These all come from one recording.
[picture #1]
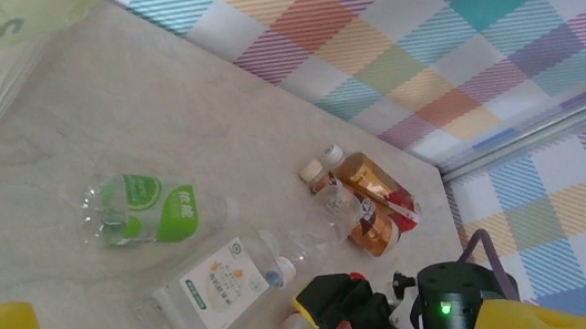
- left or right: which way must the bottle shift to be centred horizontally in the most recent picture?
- right
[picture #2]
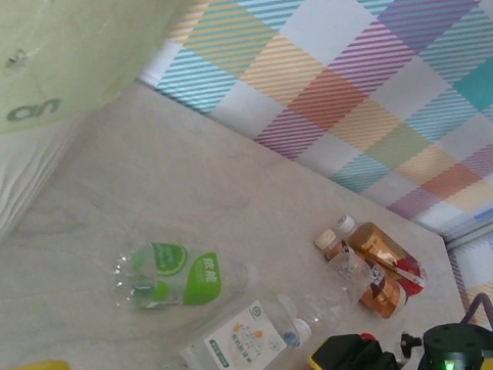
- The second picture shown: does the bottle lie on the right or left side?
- left
